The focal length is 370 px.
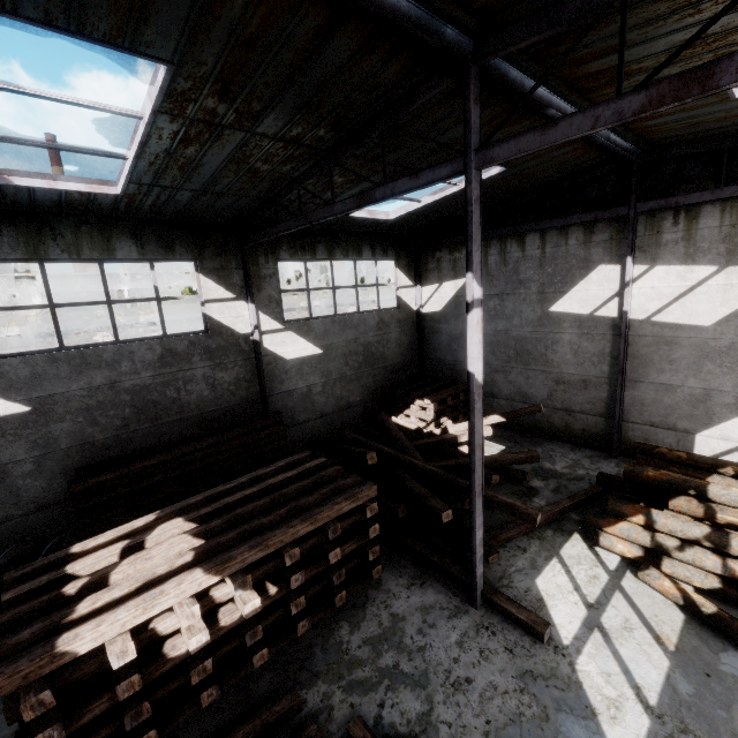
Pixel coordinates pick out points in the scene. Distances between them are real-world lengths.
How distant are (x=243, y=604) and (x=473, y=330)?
17.2 feet

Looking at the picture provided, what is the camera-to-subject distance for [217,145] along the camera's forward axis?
6469 millimetres

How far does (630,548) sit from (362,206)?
8411 mm

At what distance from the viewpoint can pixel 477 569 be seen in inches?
254

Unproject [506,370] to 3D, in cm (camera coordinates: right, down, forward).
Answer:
(522, 7, 1398)

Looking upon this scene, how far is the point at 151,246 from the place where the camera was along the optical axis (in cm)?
958

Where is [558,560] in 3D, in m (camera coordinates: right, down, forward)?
(3.89, 3.94, 7.57)

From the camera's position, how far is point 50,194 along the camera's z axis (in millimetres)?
7398

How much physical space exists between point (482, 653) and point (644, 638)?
2584 mm

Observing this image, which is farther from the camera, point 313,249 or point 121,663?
point 313,249

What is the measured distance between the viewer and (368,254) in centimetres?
1438

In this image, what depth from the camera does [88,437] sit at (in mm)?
9133

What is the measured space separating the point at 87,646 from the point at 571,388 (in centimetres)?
1314

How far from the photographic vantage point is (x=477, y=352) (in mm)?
5699

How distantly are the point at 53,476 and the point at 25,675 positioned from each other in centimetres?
617

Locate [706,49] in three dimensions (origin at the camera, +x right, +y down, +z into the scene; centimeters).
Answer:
(454, -431, 497)

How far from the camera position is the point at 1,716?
212 inches

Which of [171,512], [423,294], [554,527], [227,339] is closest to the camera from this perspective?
[171,512]

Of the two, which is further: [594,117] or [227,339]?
[227,339]

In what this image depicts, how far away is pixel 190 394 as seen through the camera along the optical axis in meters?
10.6

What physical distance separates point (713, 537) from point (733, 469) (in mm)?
1398

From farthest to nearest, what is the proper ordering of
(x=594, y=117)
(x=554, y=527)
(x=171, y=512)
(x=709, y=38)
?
(x=554, y=527), (x=171, y=512), (x=709, y=38), (x=594, y=117)

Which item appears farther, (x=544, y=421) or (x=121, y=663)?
(x=544, y=421)
